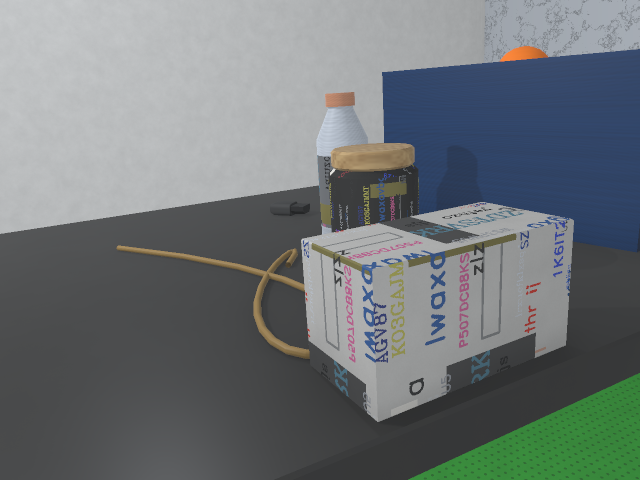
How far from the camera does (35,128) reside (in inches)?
100.82

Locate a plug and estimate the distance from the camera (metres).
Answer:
(289, 208), 0.693 metres

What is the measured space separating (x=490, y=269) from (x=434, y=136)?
1.211 feet

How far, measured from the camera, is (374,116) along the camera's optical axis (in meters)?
3.45

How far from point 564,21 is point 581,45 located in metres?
0.19

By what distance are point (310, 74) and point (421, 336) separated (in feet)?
10.15

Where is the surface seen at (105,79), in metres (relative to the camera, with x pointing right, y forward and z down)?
(-1.053, 2.662, -0.788)

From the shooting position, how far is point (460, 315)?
0.27 metres

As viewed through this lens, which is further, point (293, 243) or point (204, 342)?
point (293, 243)

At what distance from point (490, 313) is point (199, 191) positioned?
111.94 inches

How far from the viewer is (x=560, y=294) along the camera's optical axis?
1.006 ft

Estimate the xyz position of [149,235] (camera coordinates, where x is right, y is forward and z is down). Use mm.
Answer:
(-203, 646, -5)

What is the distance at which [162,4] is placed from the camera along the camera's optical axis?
2717 mm

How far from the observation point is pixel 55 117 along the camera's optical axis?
2.59 meters

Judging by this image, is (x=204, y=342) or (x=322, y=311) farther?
(x=204, y=342)

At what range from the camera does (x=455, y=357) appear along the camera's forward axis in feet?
0.90

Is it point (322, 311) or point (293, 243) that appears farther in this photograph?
point (293, 243)

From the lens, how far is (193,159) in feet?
9.69
